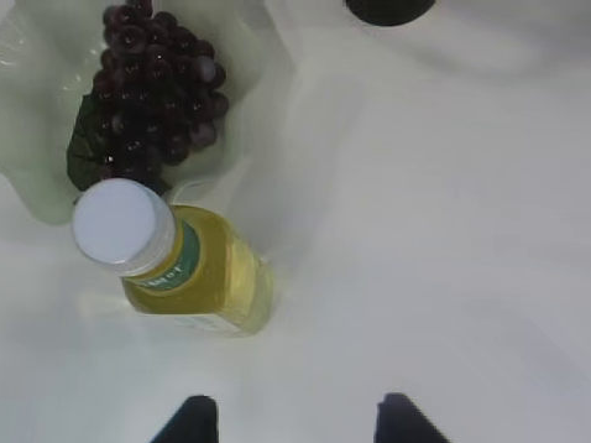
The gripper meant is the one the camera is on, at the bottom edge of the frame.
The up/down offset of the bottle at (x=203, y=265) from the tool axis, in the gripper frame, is 3.5 centimeters down.
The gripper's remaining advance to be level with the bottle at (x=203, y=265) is 19.6 centimeters.
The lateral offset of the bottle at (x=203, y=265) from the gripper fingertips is 4.5 centimeters to the left.
